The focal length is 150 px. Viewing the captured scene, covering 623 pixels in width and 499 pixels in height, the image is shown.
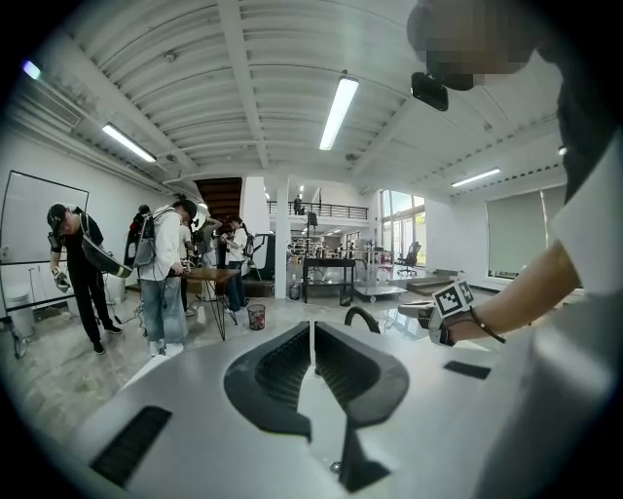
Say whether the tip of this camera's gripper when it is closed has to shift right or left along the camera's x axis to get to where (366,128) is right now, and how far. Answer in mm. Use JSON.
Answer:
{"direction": "right", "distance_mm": 853}

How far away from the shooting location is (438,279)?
3.578 m

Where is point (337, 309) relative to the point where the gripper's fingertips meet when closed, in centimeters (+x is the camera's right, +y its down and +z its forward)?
(46.0, 101.4, 237.0)

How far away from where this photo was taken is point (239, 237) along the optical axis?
7.496 feet

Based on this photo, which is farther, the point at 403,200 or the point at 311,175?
the point at 403,200

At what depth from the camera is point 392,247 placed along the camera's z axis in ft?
16.881

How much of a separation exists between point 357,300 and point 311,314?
3.830 ft

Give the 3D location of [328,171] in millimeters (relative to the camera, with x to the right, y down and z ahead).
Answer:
(408, -1815, 3153)

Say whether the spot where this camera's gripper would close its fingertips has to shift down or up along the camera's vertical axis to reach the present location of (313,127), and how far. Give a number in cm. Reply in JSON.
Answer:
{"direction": "up", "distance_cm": 196.6}

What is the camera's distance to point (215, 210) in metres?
3.846

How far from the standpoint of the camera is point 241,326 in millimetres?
1722

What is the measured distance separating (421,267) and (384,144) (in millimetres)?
5046

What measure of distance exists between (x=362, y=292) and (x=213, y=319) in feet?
8.775

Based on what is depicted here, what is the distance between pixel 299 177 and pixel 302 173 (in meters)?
0.140

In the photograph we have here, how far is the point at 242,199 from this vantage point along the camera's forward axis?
10.075ft

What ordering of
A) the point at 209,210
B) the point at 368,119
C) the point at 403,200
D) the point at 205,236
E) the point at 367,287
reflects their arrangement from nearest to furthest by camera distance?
the point at 368,119 → the point at 205,236 → the point at 367,287 → the point at 209,210 → the point at 403,200

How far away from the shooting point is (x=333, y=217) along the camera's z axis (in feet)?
17.222

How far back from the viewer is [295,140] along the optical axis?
2260mm

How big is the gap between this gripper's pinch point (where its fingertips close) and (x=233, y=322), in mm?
2255

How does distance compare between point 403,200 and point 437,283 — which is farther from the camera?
point 403,200

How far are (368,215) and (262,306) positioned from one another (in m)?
5.026

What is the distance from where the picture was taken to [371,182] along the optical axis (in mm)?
3310

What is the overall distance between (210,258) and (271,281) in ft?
4.444

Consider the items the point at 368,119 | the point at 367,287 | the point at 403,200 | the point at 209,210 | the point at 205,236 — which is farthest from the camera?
the point at 403,200

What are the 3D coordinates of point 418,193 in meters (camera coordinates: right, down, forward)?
(3.039, -1.589, 3.485)

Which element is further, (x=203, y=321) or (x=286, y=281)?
(x=286, y=281)

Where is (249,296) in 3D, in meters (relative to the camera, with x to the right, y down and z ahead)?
(-1.299, 1.007, 2.912)
